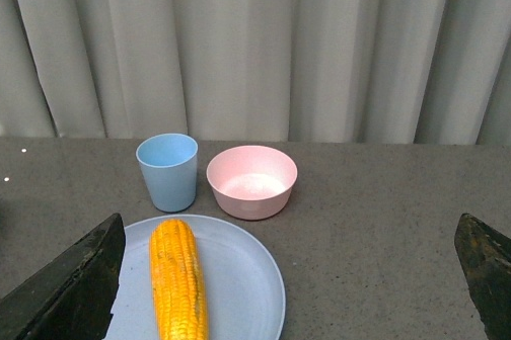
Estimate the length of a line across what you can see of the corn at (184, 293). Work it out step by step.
True size ~ 4.8 cm
Edge pixels: (153, 297), (204, 291)
Size in the image = sqrt((204 - 153)**2 + (297 - 291)**2) = 51 px
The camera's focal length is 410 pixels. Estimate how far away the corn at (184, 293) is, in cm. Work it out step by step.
Depth = focal length * true size / size in the image = 410 * 4.8 / 51 = 38.6 cm
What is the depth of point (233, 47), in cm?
59.8
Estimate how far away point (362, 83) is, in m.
0.66
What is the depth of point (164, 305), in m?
0.36
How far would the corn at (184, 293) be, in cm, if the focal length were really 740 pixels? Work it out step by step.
Depth = focal length * true size / size in the image = 740 * 4.8 / 51 = 69.6 cm
